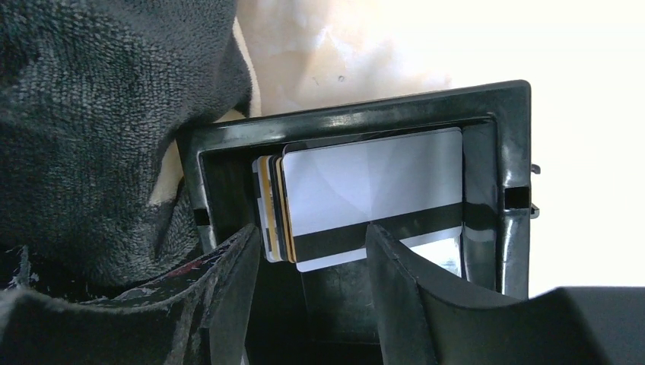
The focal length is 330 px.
Distance from the end of the fingers to the black open-topped box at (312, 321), please. Round it. Write numbers in words. Answer: ten centimetres
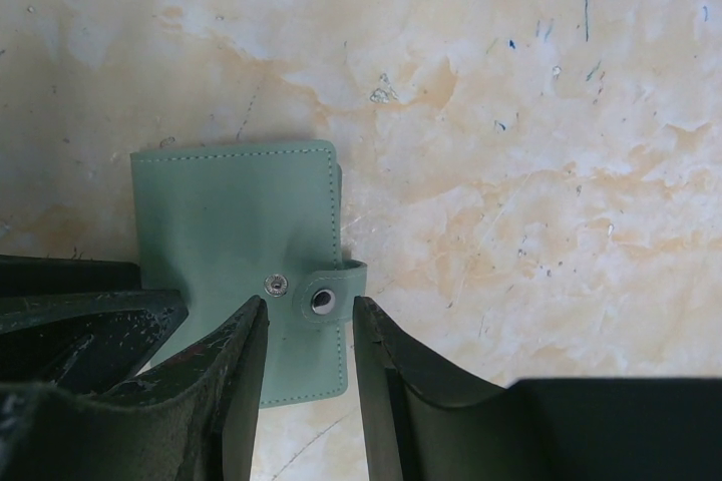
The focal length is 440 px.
Distance from the end of the fingers to the green card holder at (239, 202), please. Round it. Write numbers in words. Answer: four centimetres
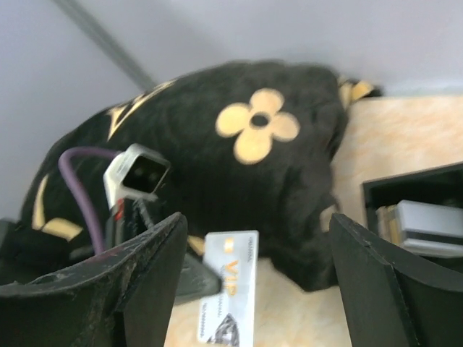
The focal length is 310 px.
Distance from the end of the fingers to the credit card, please. Round it. Write numbers in words. Answer: eleven centimetres
